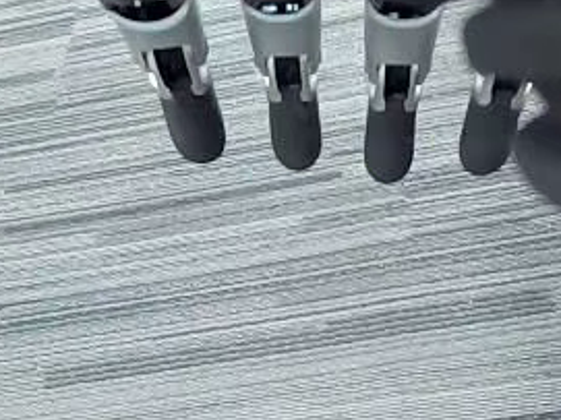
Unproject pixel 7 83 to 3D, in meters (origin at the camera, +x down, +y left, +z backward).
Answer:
(-0.161, 0.359, -0.912)

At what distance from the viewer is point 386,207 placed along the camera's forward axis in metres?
0.671

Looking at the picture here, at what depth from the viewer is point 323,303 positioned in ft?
1.997

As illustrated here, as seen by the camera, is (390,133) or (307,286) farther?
(307,286)

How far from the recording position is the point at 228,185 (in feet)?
2.399

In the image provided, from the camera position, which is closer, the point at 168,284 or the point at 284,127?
the point at 284,127

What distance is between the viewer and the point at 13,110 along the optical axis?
87.8 centimetres

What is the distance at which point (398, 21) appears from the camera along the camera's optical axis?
0.148m

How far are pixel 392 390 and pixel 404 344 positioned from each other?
0.046 meters

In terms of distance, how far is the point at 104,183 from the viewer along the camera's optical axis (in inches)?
30.32

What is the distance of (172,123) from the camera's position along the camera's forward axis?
0.165 metres

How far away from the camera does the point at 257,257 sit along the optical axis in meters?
0.660

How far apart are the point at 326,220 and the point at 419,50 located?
0.519 metres

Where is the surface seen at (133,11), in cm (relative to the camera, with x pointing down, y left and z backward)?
(-3.3, 2.5, -11.9)

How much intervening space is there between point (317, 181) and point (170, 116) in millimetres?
554

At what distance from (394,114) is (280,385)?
42.8 cm

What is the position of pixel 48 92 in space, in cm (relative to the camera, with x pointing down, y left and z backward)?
(-14.7, 29.7, -88.7)

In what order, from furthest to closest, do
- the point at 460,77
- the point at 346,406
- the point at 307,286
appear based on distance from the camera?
the point at 460,77
the point at 307,286
the point at 346,406

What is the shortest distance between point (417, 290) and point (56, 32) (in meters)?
0.647

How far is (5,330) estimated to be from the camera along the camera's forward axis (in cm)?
66.3

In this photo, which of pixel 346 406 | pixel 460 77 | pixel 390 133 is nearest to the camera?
pixel 390 133

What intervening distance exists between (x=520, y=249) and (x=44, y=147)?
57.0cm

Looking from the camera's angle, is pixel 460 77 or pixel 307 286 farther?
pixel 460 77
